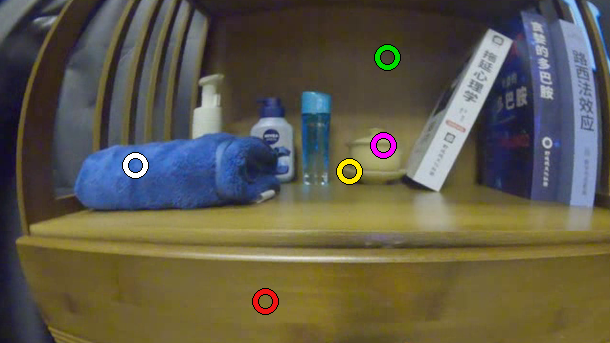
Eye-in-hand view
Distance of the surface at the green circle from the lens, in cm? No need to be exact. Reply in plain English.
The depth is 49 cm.
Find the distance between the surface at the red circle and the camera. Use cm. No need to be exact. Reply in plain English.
About 14 cm.
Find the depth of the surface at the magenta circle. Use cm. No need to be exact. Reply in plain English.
Maybe 38 cm.
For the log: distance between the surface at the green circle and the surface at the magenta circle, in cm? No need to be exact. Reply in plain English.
Straight line: 22 cm.
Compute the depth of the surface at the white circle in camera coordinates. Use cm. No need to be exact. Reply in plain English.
22 cm, roughly.
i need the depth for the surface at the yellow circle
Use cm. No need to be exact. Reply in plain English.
The surface at the yellow circle sits about 39 cm away.
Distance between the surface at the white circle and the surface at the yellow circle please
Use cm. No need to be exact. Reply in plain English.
26 cm or so.
